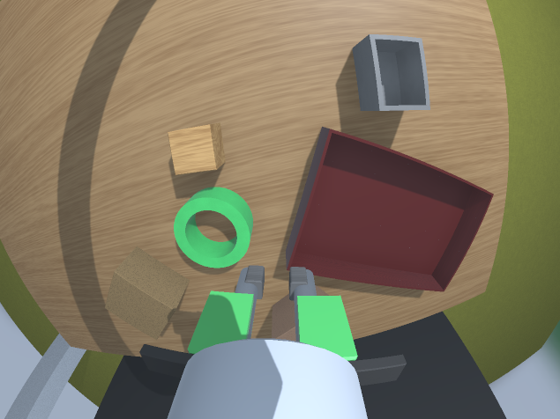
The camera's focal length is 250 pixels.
Which has the larger depth value, the bin at pixel (383, 216) or point (211, 79)?
=> the bin at pixel (383, 216)
Let me know the depth of the block at pixel (197, 149). Report lengths in centimeters.
=> 28.0 centimeters
Give me the range from the camera to point (375, 40). Report lengths in centimeters.
=> 22.5 centimeters
How far from the camera would you say point (257, 161) is (centimeters)?
=> 34.4 centimeters
